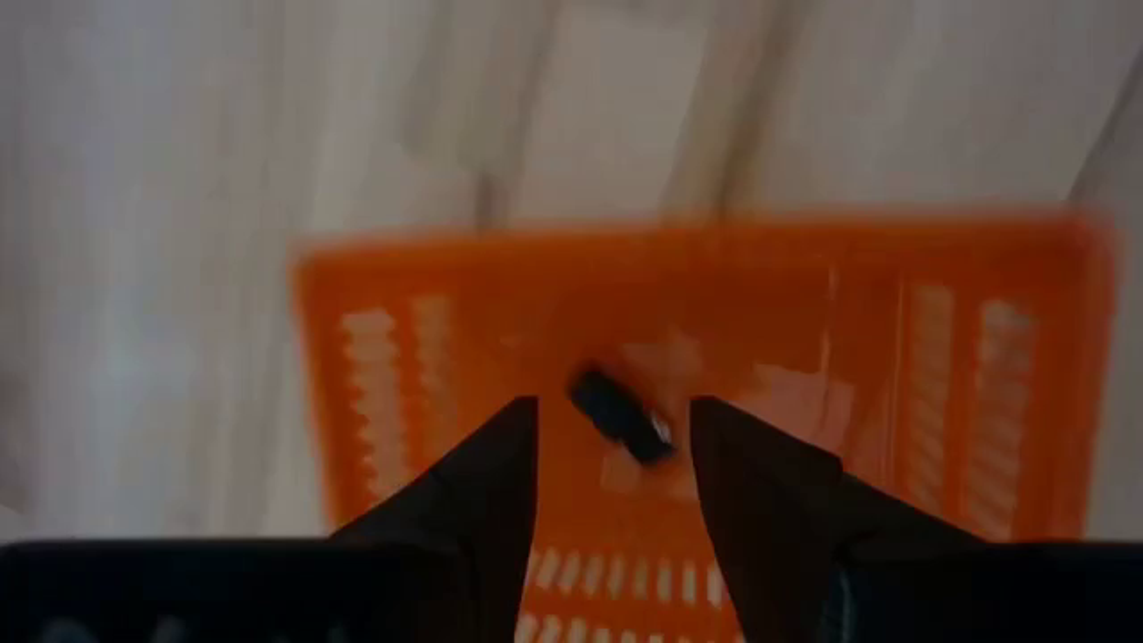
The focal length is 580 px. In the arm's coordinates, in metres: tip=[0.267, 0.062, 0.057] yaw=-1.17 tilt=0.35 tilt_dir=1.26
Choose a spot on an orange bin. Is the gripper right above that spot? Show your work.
Orange bin: at (893, 358)
Where the gripper would land: (666, 368)
Offset right in the picture ~ 0.060 m
Offset up in the picture ~ 0.005 m
Picture right, in the arm's axes = (cos(yaw), sin(yaw)) = (cos(-1.17), sin(-1.17)) = (0.390, -0.921)
Picture up, in the arm's axes = (-sin(yaw), cos(yaw)) = (0.921, 0.390)
Move = offset right * picture right + offset up * picture up = 0.060 * (0.390, -0.921) + 0.005 * (0.921, 0.390) = (0.028, -0.053) m
Target = tip + move = (0.267, 0.062) + (0.028, -0.053) = (0.295, 0.009) m
Distance to move = sqrt(0.028**2 + (-0.053)**2) = 0.060 m
Lined up (within 0.02 m)? 0.060 >= 0.02, so no
